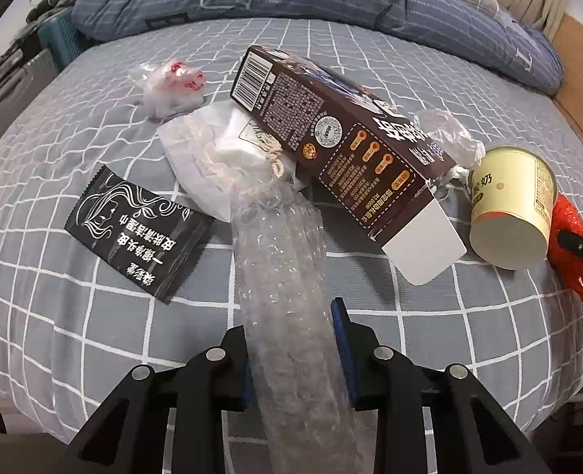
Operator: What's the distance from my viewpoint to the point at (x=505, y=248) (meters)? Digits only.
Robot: 0.128
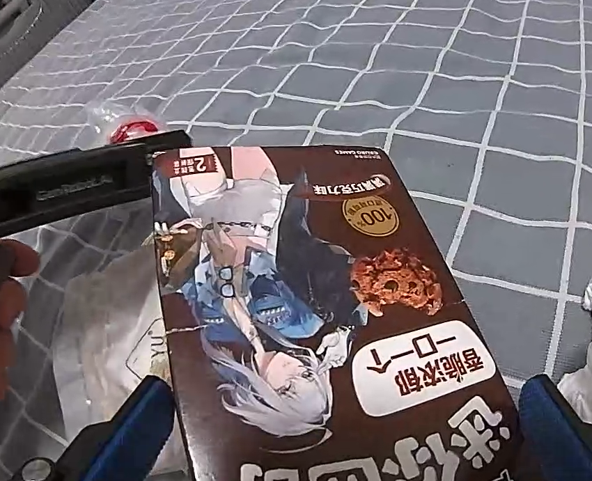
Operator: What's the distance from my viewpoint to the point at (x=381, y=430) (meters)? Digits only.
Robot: 0.096
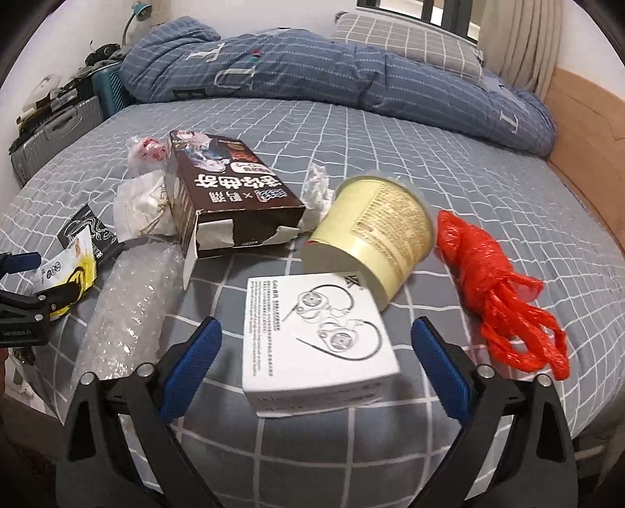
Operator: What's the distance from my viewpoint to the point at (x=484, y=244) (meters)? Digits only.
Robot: 0.171
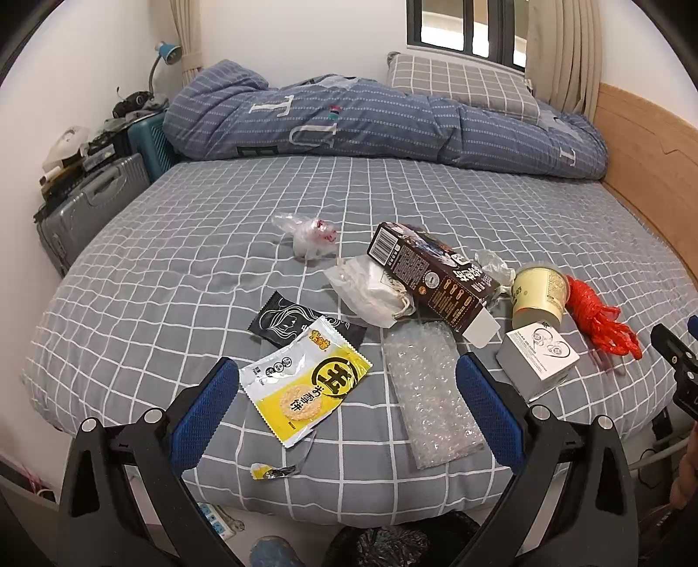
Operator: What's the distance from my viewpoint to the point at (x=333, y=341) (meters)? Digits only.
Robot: 0.262
